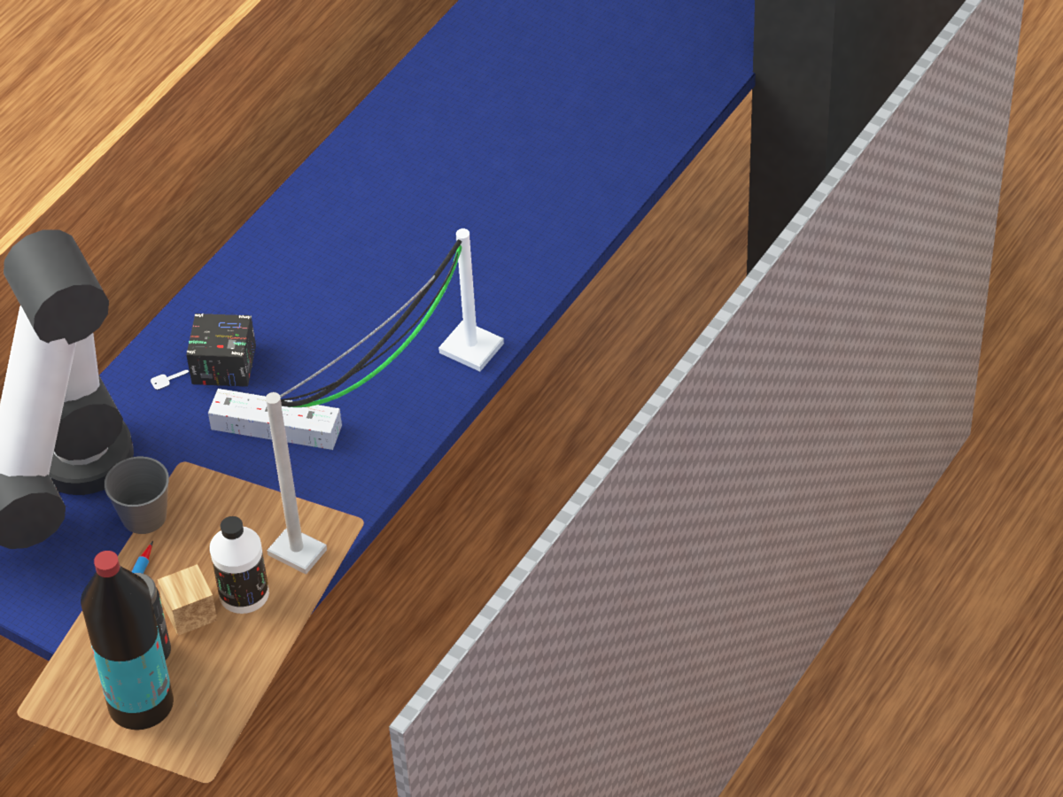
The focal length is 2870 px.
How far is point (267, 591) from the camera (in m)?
3.927
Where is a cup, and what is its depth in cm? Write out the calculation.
Pixel: (139, 493)
Edges: (136, 457), (136, 533)
Size in pixels = 533 - 457 = 76 px
Real size ≈ 10.6 cm
Depth = focal length · real size / size in pixels = 2870 · 10.6 / 76 = 400.3 cm
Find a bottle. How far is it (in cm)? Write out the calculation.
Pixel: (126, 645)
Edges: (92, 648), (158, 631)
Size in pixels = √((158 - 92)² + (648 - 631)²) = 68 px
Real size ≈ 8.5 cm
Depth = focal length · real size / size in pixels = 2870 · 8.5 / 68 = 358.8 cm
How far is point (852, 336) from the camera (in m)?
4.365
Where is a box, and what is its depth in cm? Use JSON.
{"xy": [255, 420], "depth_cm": 409.1}
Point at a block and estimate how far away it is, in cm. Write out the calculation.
Pixel: (187, 599)
Edges: (176, 572), (198, 627)
Size in pixels = √((198 - 176)² + (627 - 572)²) = 59 px
Real size ≈ 8.1 cm
Depth = focal length · real size / size in pixels = 2870 · 8.1 / 59 = 394.0 cm
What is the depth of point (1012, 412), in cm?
526.1
